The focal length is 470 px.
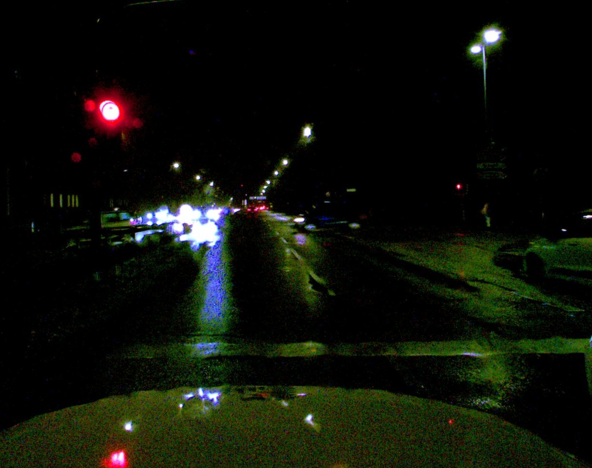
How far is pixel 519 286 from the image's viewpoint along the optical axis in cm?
925

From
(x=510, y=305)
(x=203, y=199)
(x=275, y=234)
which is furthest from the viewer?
(x=203, y=199)

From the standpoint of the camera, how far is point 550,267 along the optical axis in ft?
30.3

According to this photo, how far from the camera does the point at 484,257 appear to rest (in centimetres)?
1390

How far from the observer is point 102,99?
839cm

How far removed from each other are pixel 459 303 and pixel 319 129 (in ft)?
172

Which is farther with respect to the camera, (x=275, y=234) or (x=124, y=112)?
(x=275, y=234)

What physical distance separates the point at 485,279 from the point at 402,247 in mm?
7086

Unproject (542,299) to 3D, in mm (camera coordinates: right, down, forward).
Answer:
(3943, 1027, 8083)

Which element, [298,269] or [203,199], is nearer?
[298,269]

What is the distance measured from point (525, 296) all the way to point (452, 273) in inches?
99.2

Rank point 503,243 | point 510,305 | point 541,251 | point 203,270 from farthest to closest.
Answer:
point 503,243 → point 203,270 → point 541,251 → point 510,305

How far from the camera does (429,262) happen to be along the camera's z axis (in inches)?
509

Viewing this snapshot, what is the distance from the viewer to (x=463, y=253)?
15.0 m

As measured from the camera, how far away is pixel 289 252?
15772mm

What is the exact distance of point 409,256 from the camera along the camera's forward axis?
14.3 meters

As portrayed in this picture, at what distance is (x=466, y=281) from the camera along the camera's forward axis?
9982mm

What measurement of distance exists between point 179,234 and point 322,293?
7.66 metres

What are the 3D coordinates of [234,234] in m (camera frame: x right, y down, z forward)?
(-5.60, 0.10, 42.14)

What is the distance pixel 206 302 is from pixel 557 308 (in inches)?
208

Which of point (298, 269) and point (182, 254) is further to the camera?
point (182, 254)

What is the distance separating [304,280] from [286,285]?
2.35ft

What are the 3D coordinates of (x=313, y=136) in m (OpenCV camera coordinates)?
(2.06, -11.46, 56.28)
